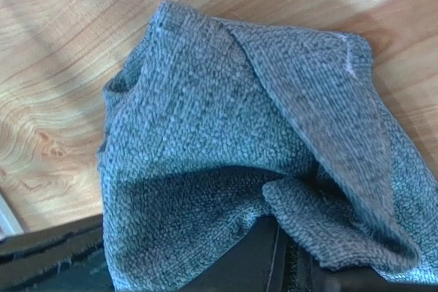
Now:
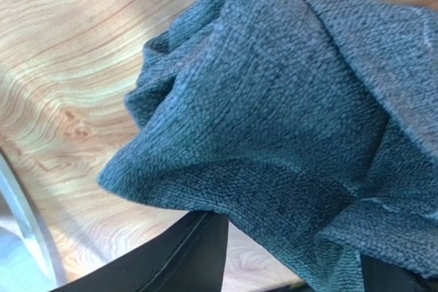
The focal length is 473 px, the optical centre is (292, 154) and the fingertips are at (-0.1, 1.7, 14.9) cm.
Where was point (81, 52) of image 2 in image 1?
[45, 77]
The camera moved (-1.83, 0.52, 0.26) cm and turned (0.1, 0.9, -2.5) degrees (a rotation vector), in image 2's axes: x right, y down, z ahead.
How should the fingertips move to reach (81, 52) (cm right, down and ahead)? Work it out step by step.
Match in image 1: (45, 77)
Lens distortion: small
With the camera's turn undone = (45, 77) rotated by (-0.1, -0.9, 2.5) degrees = (39, 66)
Parallax in x = 39 - 81 = -42 px
Pixels from centre = 39 - 292 = -253 px
Depth = (focal length · move right - pixels from centre · move ahead) / parallax = (473 · (-1.83) - (-253) · 0.26) / (-42) = (-865.59 - (-65.78)) / (-42) = -799.81 / (-42) = 19.0 cm
Right of the camera = (x - centre x) · depth / focal length = (81 - 292) · 19.0 / 473 = -8.5 cm
Down from the camera = (y - centre y) · depth / focal length = (52 - 154) · 19.0 / 473 = -4.1 cm
From the fingertips = (right, down, depth) - fingertips = (-8.5, -4.1, 19.0) - (-0.1, 1.7, 14.9) = (-8.4, -5.8, 4.1) cm
Between the fingers? no
